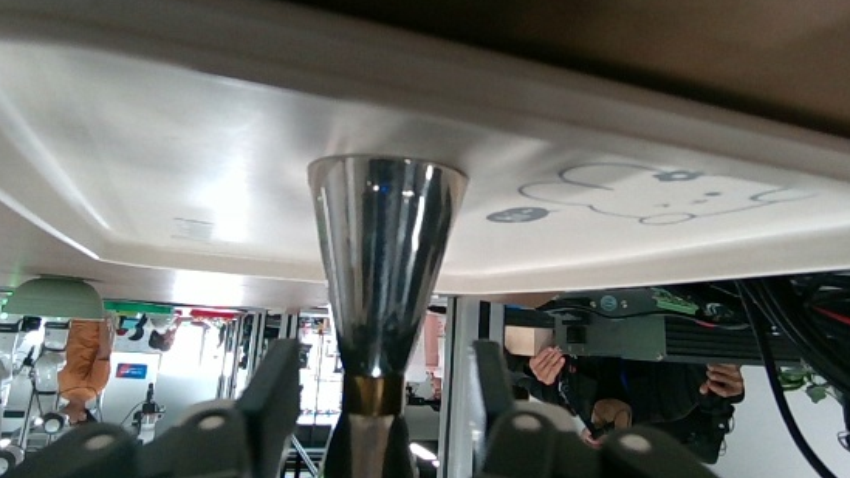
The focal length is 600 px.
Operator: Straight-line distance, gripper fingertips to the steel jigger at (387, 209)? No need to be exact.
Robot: 2 inches
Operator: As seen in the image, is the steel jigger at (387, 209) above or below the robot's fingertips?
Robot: above
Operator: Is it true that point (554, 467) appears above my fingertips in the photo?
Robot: no
